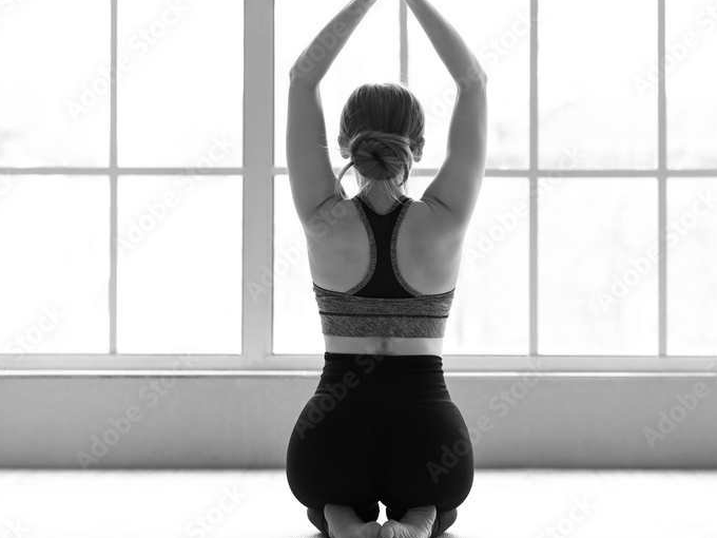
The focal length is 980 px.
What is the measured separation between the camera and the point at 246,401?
348 cm

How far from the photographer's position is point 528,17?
356 cm

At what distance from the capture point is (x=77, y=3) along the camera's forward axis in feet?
11.9

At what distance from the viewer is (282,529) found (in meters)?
2.51

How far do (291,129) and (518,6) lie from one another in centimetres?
163

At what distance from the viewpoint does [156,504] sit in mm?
2846

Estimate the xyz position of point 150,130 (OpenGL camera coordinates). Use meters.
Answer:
(-0.76, 0.51, -3.62)

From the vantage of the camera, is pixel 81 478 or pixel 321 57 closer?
pixel 321 57

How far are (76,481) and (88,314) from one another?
0.67m

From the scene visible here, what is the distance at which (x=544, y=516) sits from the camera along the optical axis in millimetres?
2656

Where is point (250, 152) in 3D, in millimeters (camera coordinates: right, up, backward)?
(-390, 422, -3566)

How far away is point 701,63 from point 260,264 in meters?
1.78

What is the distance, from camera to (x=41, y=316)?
3650 mm

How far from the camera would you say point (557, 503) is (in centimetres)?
282

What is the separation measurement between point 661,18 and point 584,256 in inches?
36.2

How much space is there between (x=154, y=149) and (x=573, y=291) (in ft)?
5.31

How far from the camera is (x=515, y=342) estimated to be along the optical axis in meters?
3.59

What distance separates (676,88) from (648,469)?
1.38m

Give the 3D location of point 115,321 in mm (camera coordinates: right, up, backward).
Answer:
(-884, -189, -3634)

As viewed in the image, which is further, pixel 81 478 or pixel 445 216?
pixel 81 478

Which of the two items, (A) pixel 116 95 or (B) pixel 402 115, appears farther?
(A) pixel 116 95
